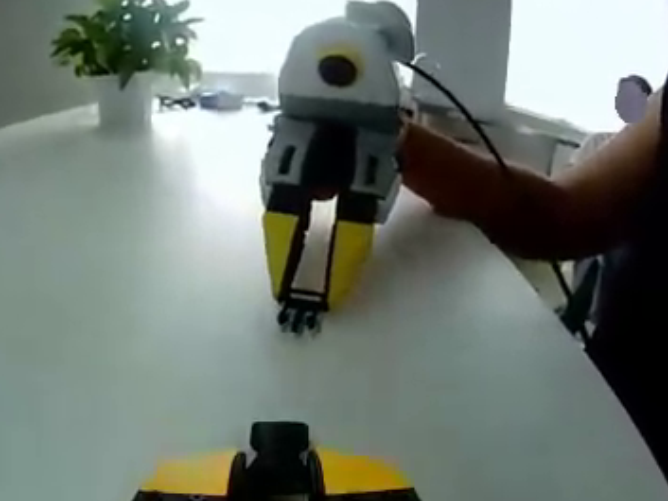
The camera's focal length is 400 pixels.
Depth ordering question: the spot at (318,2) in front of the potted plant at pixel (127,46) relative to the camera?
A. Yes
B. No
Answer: B
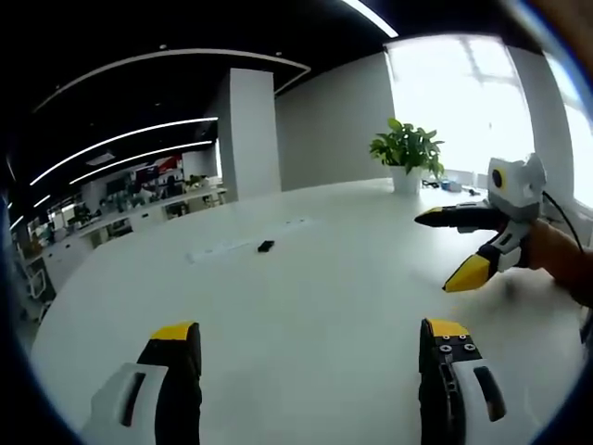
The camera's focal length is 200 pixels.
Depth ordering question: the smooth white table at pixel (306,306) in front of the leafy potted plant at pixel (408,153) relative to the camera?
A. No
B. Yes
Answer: B
